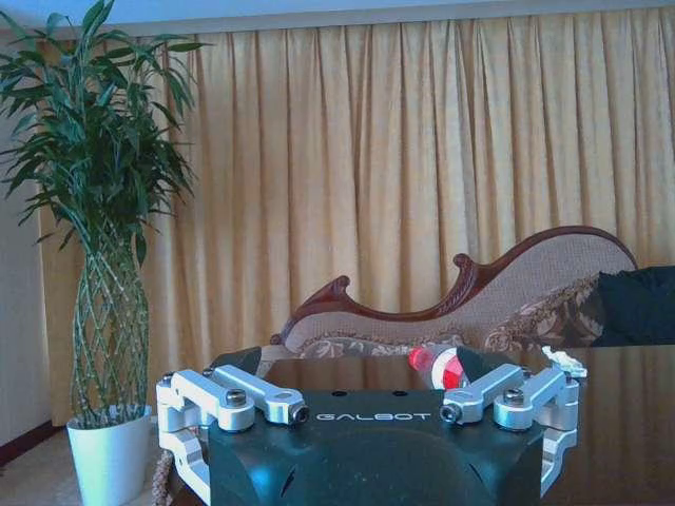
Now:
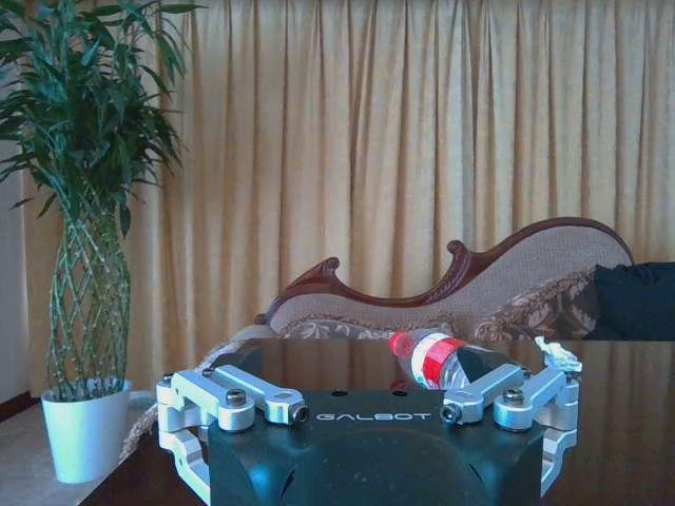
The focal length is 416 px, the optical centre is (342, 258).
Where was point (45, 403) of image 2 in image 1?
[71, 430]
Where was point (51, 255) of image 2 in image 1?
[69, 286]
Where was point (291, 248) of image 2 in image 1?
[301, 268]
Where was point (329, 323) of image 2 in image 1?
[343, 340]
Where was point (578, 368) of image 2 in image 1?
[583, 374]
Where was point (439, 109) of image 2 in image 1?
[437, 127]
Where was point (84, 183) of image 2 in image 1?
[102, 217]
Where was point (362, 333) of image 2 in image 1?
[375, 349]
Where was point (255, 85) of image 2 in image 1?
[259, 114]
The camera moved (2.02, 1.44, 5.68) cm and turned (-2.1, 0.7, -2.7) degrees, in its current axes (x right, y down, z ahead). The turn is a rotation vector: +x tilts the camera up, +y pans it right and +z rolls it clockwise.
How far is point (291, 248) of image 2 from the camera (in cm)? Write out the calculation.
In image 1: (301, 268)
Lens distortion: small
Corrected for the turn = (301, 268) rotated by (2.1, -0.7, 2.7) degrees = (296, 251)
Shift in x = 296 - 291 = 5 px, too small to triangulate
Depth ~ 234.9 cm
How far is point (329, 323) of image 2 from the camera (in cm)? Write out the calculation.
In image 1: (343, 340)
Lens distortion: small
Corrected for the turn = (343, 340) rotated by (2.1, -0.7, 2.7) degrees = (334, 324)
Shift in x = 334 - 329 = 5 px, too small to triangulate
Depth ~ 159.8 cm
